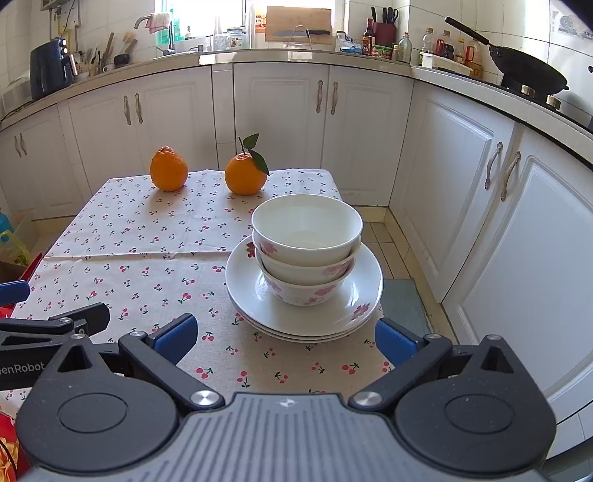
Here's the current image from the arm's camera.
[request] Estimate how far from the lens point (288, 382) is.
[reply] 257mm.
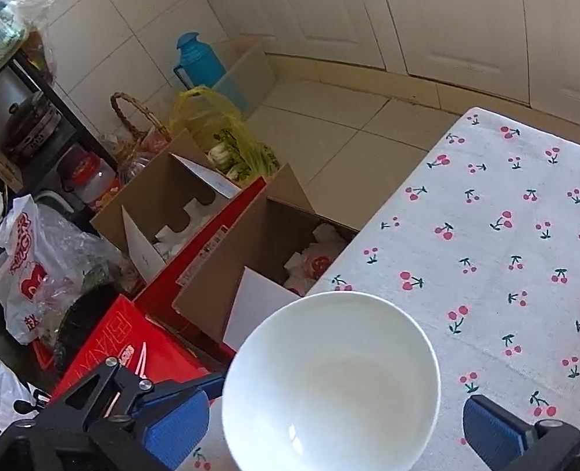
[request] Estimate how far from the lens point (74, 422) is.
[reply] 194mm.
